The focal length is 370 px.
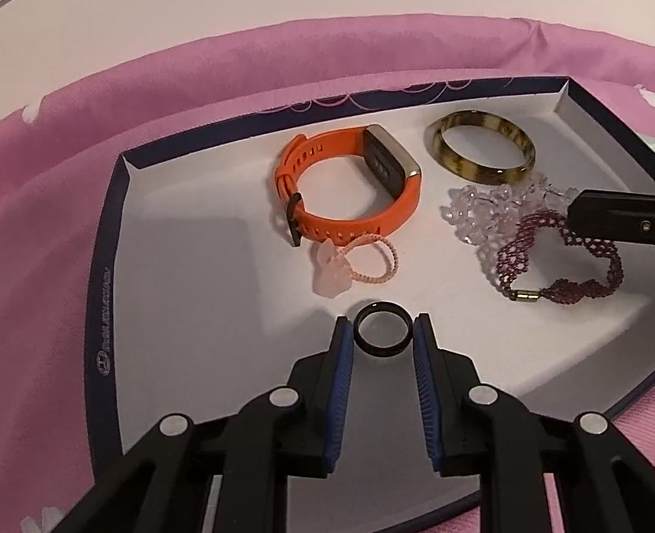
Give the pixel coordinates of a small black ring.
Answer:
(383, 349)

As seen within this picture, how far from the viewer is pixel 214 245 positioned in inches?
6.37

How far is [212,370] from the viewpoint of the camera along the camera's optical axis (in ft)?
0.43

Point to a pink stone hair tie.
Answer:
[353,267]

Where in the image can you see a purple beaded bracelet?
(562,279)

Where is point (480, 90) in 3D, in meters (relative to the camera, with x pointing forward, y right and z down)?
(0.192, 0.092, -0.108)

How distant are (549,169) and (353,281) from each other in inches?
5.36

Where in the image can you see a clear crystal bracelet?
(484, 207)

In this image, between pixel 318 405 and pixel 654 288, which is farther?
pixel 654 288

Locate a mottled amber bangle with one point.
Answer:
(482, 148)

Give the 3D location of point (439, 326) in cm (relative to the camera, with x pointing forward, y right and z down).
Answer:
(13.5, 4.3, 2.4)

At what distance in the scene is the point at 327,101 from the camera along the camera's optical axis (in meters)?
0.18

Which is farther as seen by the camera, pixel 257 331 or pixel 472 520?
pixel 257 331

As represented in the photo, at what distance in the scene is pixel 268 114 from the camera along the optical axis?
6.98 inches

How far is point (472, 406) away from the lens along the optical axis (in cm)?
7.3

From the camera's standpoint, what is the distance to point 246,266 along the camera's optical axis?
15.5 cm

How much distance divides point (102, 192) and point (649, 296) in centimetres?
30.2

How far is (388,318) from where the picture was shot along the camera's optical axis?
0.14m

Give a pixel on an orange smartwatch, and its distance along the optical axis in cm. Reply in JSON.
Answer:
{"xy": [353, 189], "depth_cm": 17.5}

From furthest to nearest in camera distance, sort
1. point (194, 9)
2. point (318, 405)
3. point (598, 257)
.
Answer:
point (194, 9) → point (598, 257) → point (318, 405)

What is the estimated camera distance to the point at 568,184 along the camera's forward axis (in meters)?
0.17

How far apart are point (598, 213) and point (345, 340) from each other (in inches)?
4.56

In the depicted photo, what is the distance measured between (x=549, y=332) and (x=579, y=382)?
0.083 feet
